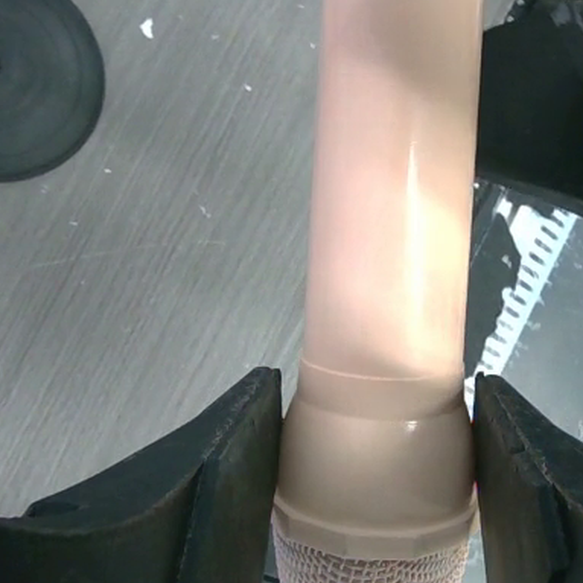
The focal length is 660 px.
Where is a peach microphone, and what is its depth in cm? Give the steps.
Pixel: (393, 201)
Edges: (306, 300), (465, 315)
Size in pixels = sqrt((465 - 306)**2 + (315 - 300)**2) = 160 px
True size ~ 3.2 cm
Distance from the camera = focal length * true size / size in pixels = 660 * 3.2 / 160 = 13.2 cm
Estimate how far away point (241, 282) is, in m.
0.406
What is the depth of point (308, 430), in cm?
12.9
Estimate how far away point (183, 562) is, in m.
0.074
